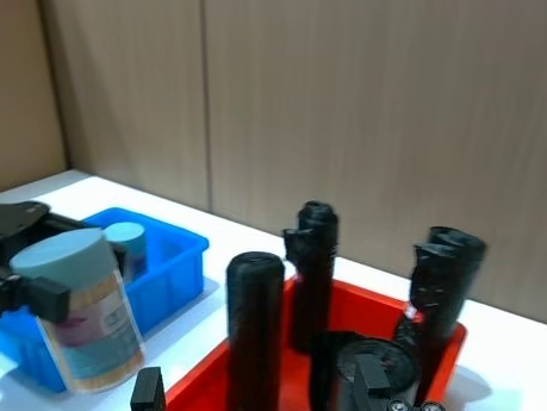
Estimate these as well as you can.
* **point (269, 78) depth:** 0.662 metres
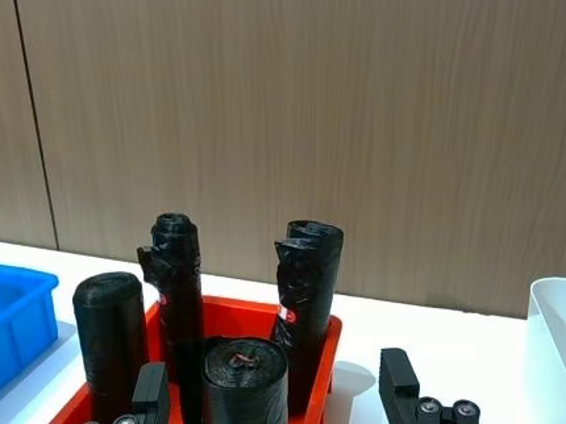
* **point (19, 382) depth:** 0.488 metres
